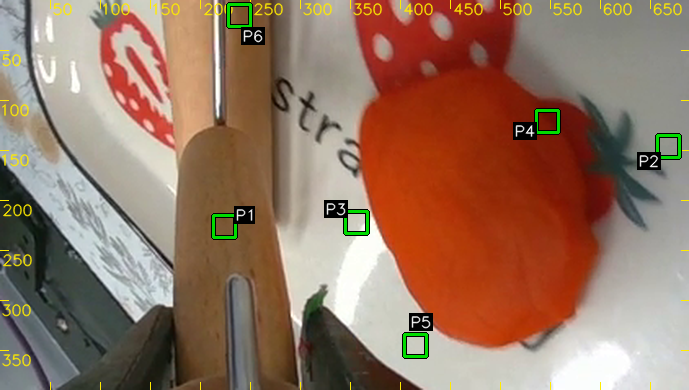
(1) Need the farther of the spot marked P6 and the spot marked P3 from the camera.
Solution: When the spot marked P6 and the spot marked P3 are compared by camera distance, the farther is the spot marked P3.
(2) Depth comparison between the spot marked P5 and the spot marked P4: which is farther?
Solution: As for the spot marked P5 and the spot marked P4, the farther away is the spot marked P5.
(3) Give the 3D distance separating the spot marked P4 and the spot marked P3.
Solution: Between the spot marked P4 and the spot marked P3, the distance is 0.074 meters.
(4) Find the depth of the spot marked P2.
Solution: The camera sees the spot marked P2 at a depth of 0.152 meters.
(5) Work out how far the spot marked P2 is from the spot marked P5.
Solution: The straight-line distance between the spot marked P2 and the spot marked P5 is 0.103 meters.
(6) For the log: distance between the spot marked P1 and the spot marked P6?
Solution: The real-world distance between the spot marked P1 and the spot marked P6 is approximately 0.068 meters.
